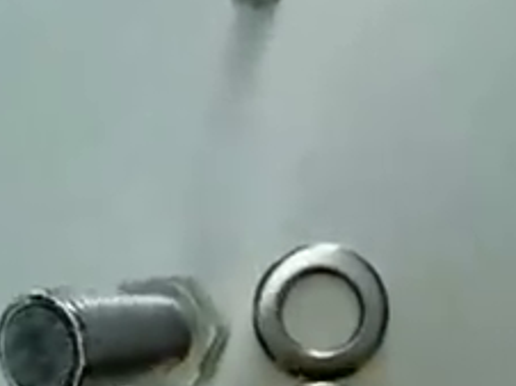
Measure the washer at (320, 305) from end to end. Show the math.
Real size ≈ 3.7 cm
Edges: (320, 243), (320, 378)
Apparent size = 378 - 243 = 135 px
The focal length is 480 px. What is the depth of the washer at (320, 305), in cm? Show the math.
Depth = focal length * real size / apparent size = 480 * 3.7 / 135 = 13.2 cm
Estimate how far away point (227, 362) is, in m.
0.14
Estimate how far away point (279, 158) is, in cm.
14.4
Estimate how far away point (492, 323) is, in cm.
13.4
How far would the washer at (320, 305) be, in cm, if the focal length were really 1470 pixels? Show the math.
Depth = focal length * real size / apparent size = 1470 * 3.7 / 135 = 40.3 cm
